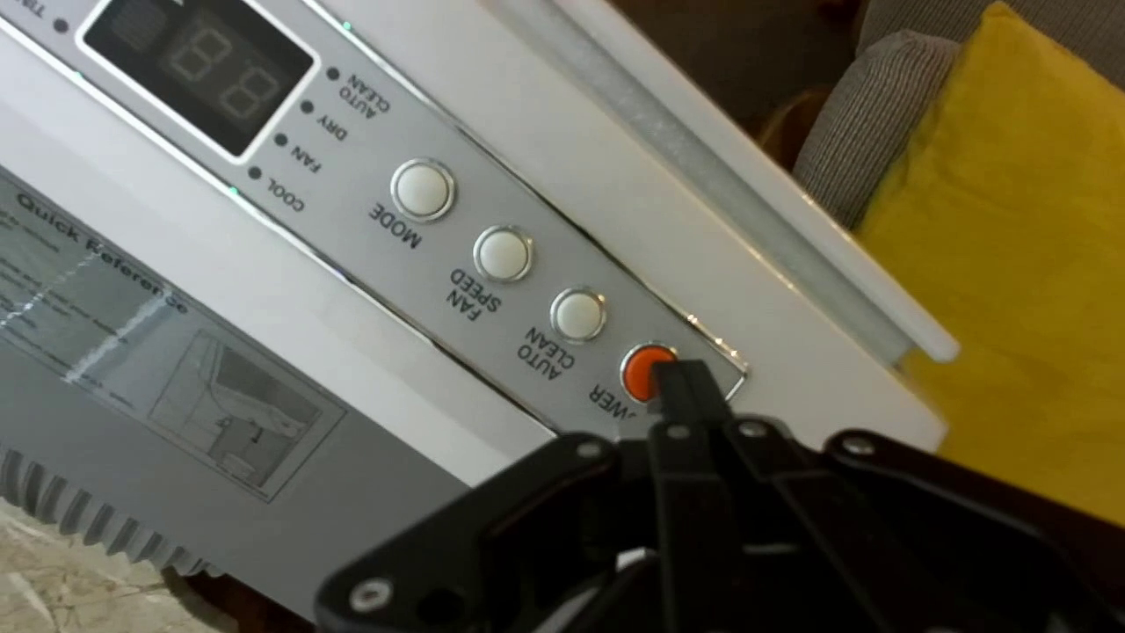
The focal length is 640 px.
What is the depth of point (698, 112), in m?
0.177
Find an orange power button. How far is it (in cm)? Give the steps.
Pixel: (641, 374)
Edges: (628, 395), (658, 343)
Span in pixels = sqrt((658 - 628)^2 + (395 - 343)^2) = 60 px
True span: about 1.6 cm
Distance = focal length * true span / span in pixels = 640 * 1.6 / 60 = 17.1 cm
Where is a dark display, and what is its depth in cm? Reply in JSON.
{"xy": [202, 69], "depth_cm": 14.8}
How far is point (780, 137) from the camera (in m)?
0.610
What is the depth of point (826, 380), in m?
0.190
